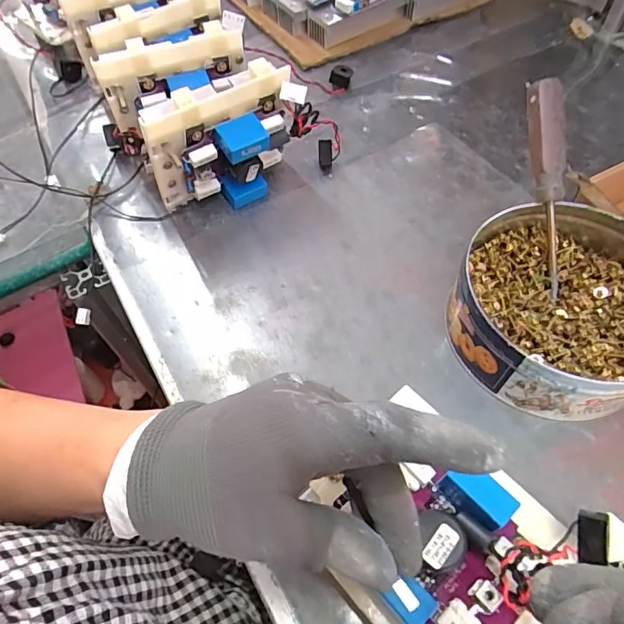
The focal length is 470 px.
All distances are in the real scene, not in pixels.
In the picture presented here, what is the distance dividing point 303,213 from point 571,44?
42.2cm

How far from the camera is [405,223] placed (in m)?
0.431

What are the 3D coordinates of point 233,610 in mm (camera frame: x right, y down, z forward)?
(-49, 187, 291)

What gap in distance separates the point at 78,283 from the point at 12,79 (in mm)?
341

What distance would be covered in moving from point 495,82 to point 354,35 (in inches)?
7.09

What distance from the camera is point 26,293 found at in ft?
1.534

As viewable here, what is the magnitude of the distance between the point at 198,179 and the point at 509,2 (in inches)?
20.12

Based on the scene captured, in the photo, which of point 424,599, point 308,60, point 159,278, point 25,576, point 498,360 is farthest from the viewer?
point 308,60

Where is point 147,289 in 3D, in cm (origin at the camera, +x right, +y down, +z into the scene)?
(-14.0, -1.9, 39.8)

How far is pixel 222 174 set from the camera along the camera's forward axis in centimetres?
43.1

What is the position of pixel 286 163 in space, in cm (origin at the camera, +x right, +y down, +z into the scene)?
(-2.6, -15.0, 47.4)

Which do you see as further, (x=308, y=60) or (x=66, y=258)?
(x=308, y=60)

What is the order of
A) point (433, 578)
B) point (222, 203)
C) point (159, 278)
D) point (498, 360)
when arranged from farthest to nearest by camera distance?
1. point (222, 203)
2. point (159, 278)
3. point (498, 360)
4. point (433, 578)

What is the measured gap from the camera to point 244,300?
0.389 m

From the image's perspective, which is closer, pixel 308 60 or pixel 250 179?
pixel 250 179

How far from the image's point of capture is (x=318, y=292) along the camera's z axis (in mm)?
390

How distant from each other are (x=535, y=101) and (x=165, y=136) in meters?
0.273

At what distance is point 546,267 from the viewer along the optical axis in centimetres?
36.0

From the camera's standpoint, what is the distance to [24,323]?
875 mm

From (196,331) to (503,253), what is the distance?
25.2 cm

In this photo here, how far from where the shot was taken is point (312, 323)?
0.370 meters

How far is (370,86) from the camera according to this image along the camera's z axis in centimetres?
54.0

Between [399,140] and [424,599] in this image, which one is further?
[399,140]
